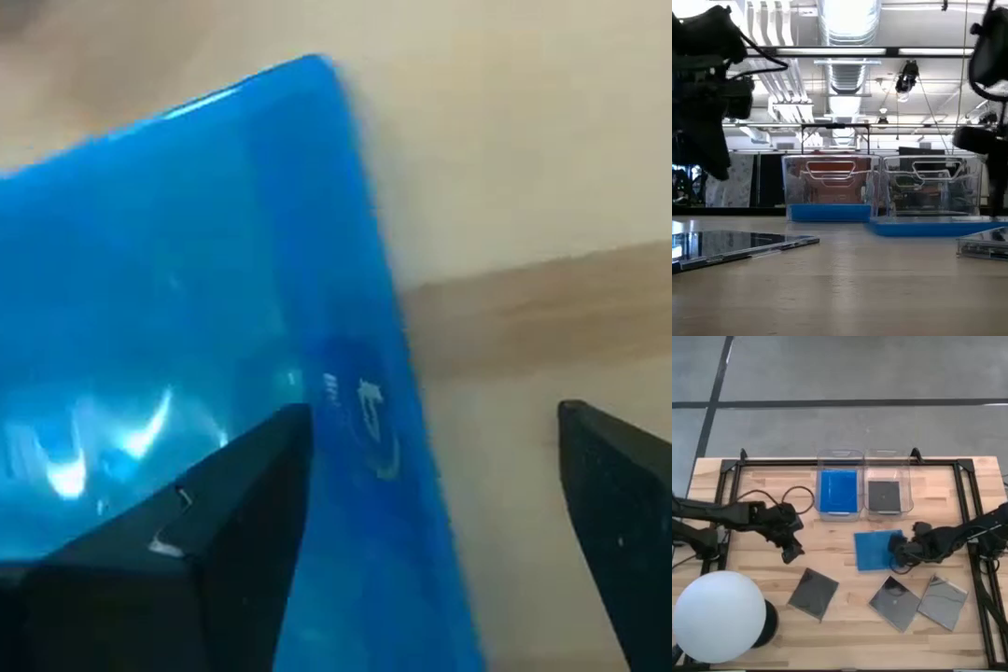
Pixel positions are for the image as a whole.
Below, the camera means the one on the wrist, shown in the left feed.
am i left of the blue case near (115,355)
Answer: no
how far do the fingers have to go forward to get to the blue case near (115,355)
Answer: 32 mm
